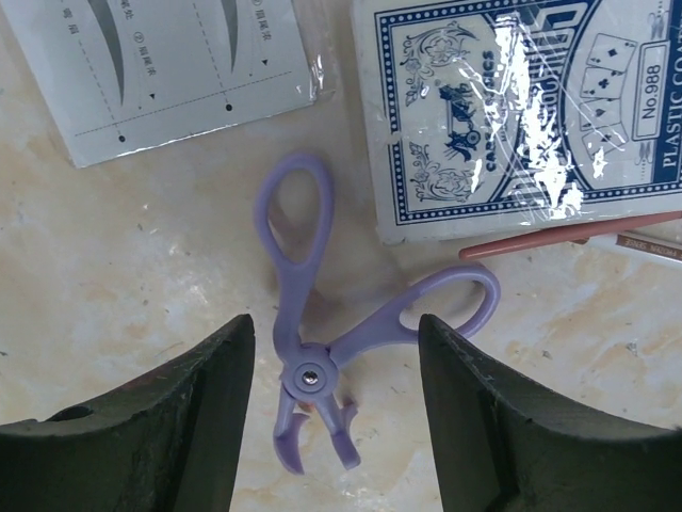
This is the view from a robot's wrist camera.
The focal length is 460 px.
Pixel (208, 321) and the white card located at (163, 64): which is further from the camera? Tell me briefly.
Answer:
I'd go with pixel (208, 321).
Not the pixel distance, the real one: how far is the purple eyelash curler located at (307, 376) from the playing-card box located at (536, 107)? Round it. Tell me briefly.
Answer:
Just about 11 cm.
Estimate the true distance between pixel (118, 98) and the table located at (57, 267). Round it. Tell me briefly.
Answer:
My estimate is 7 cm.
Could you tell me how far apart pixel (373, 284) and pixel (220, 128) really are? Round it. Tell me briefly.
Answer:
approx 7 cm
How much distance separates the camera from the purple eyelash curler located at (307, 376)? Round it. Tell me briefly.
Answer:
That's 15 cm.
